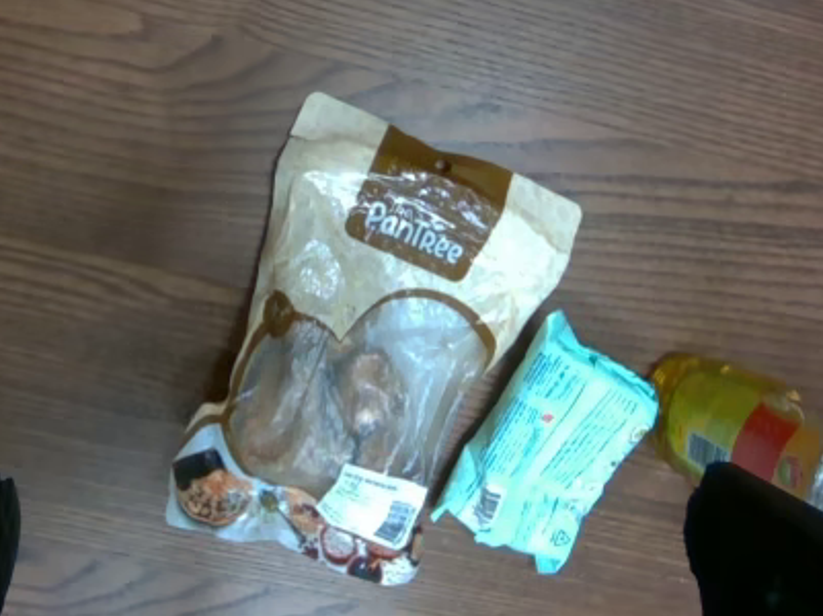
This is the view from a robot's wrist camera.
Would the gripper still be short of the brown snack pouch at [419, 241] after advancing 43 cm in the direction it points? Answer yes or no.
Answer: no
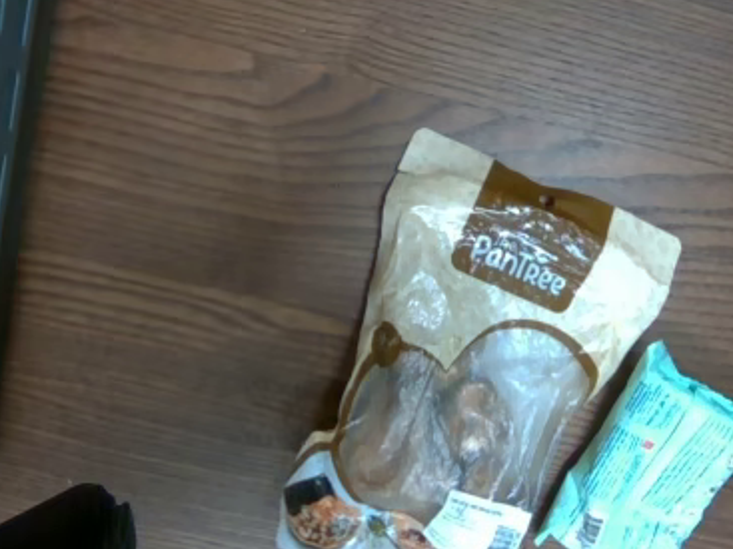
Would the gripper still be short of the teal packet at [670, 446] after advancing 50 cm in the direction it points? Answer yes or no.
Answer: no
